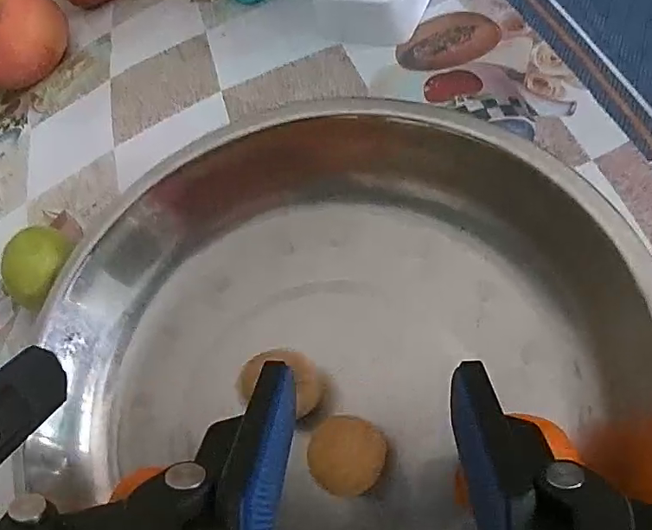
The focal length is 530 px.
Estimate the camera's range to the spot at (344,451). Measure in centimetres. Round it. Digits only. 15
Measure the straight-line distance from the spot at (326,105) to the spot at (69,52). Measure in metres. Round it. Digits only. 0.25
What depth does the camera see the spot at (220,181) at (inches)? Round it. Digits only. 8
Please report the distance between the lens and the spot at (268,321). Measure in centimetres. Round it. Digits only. 20
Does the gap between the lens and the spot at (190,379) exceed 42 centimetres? No
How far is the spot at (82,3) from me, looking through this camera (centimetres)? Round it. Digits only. 34
